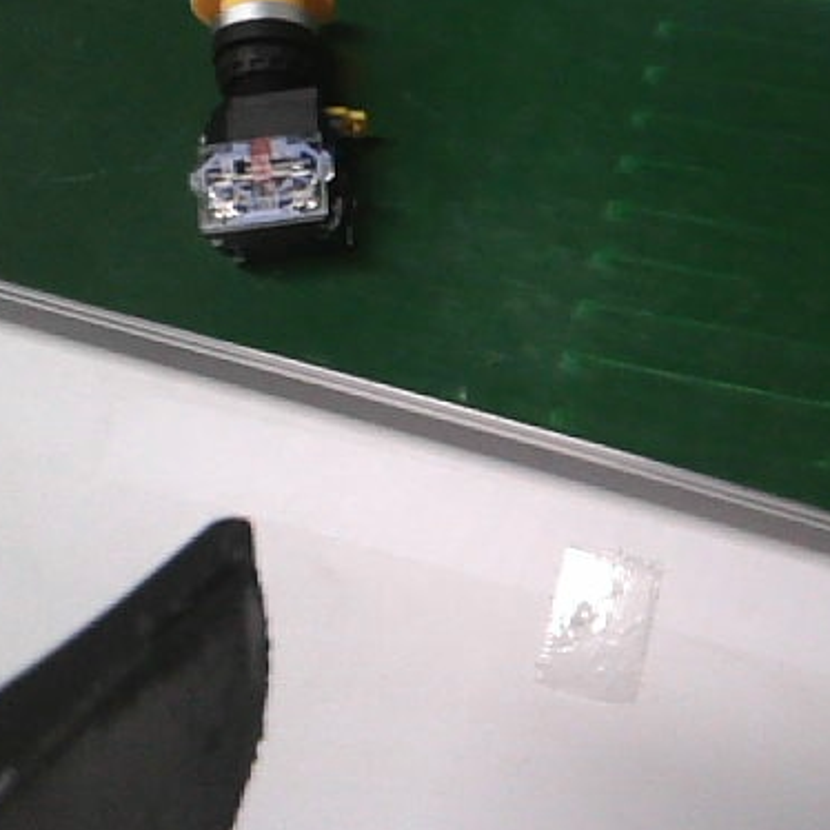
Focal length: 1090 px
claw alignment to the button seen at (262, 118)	3 inches to the left and 0 inches up
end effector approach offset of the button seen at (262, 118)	8 inches
